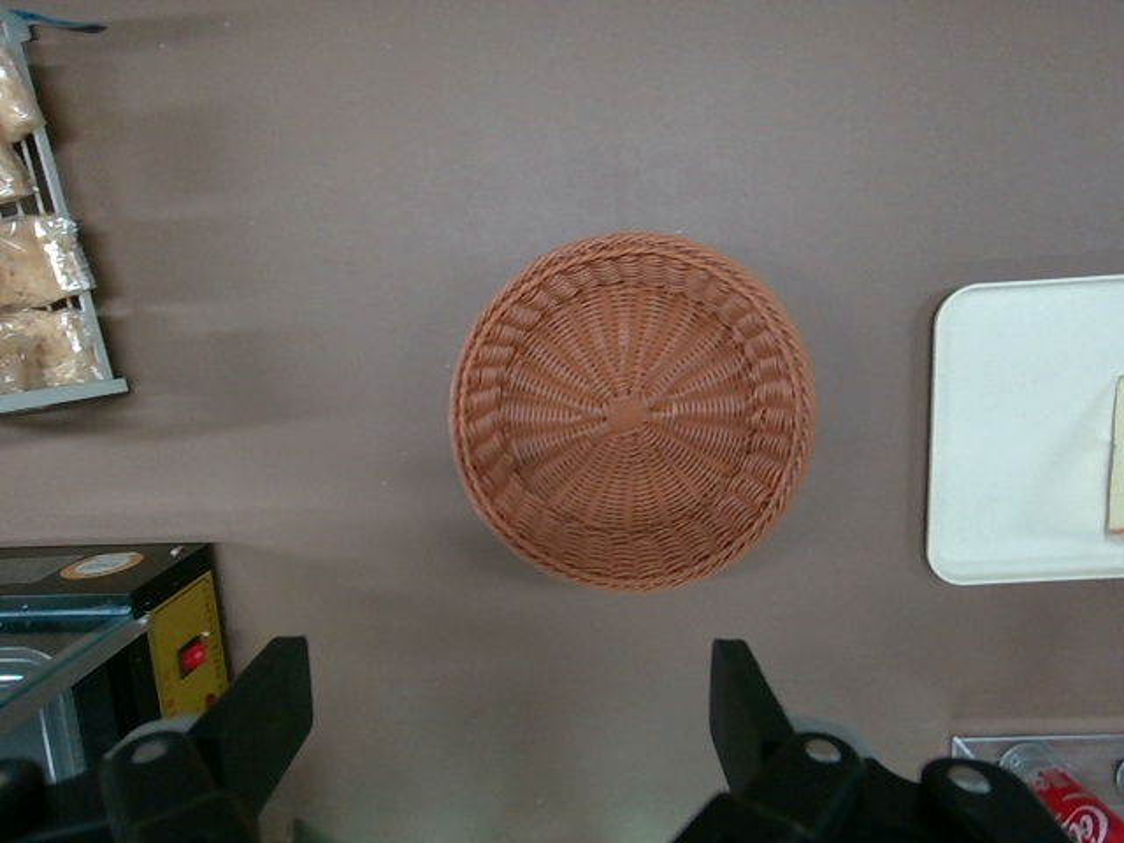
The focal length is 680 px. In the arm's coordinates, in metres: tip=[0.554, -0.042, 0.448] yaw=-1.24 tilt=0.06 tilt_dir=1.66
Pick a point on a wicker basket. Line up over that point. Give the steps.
Wicker basket: pixel (633, 410)
Spot straight below the gripper: (578, 414)
Offset right in the image ≈ 0.048 m
Offset up in the image ≈ 0.004 m
Image right, in the arm's axes = (cos(yaw), sin(yaw)) = (cos(-1.24), sin(-1.24)) = (0.325, -0.946)
Image up, in the arm's axes = (-sin(yaw), cos(yaw)) = (0.946, 0.325)
Move = offset right × image right + offset up × image up = 0.048 × (0.325, -0.946) + 0.004 × (0.946, 0.325) = (0.019, -0.044) m
Target = tip + move = (0.554, -0.042) + (0.019, -0.044) = (0.573, -0.086) m
Length of the move = √(0.019² + (-0.044)²) = 0.048 m
Lined up before moving (within 0.02 m)? 0.048 ≥ 0.02, so no
